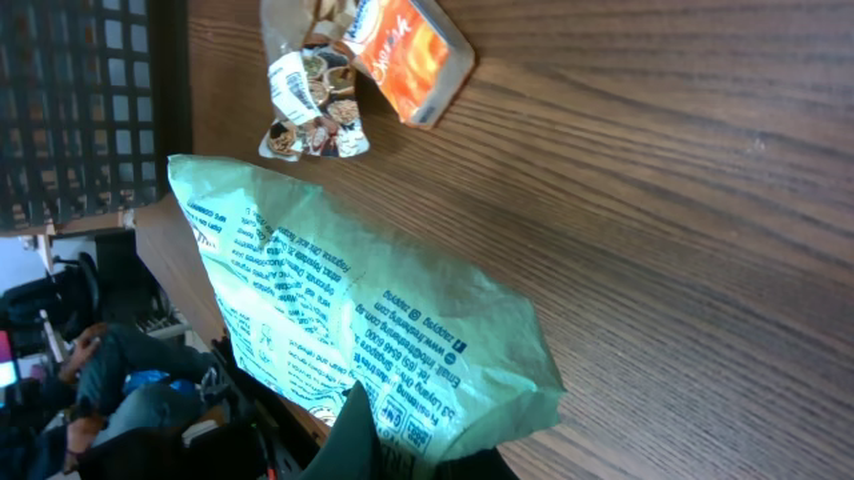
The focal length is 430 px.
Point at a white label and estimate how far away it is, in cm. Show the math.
Pixel: (288, 79)
Edge pixels: (280, 57), (302, 123)
Apparent size = sqrt((302 - 280)^2 + (123 - 57)^2) = 70 px
Actual size: about 4.2 cm
Distance = focal length * actual size / apparent size = 430 * 4.2 / 70 = 25.8 cm
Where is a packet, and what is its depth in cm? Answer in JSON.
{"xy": [351, 306], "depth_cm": 8.1}
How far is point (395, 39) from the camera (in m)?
0.23
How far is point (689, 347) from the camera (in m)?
0.18
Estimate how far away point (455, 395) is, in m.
0.07
